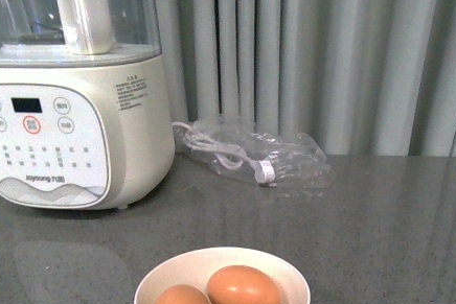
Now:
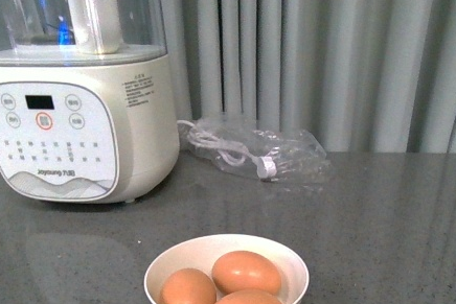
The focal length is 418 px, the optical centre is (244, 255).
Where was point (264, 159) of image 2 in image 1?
[262, 163]
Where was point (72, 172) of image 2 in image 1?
[62, 178]
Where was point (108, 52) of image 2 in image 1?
[99, 53]
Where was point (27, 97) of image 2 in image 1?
[13, 100]
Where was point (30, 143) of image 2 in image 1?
[17, 148]
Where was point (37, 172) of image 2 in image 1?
[25, 178]
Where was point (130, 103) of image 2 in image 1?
[122, 107]
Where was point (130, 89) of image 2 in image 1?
[122, 91]
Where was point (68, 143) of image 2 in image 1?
[57, 148]
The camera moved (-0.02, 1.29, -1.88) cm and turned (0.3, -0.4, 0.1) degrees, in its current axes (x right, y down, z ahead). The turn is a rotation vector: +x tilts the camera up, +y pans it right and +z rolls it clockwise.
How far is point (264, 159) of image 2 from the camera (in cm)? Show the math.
Same point in image 1: (262, 163)
Lens distortion: small
Without the rotation = (262, 163) rotated by (-0.3, 0.4, -0.1) degrees = (265, 165)
Disparity in y = 165 − 159 = 6 px, too small to triangulate
Depth by eye ≈ 58.3 cm
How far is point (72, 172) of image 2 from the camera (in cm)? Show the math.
Same point in image 1: (62, 178)
Lens distortion: small
Without the rotation = (62, 178) rotated by (-0.3, 0.4, -0.1) degrees = (65, 181)
Disparity in y = 181 − 172 = 9 px, too small to triangulate
Depth by eye ≈ 46.3 cm
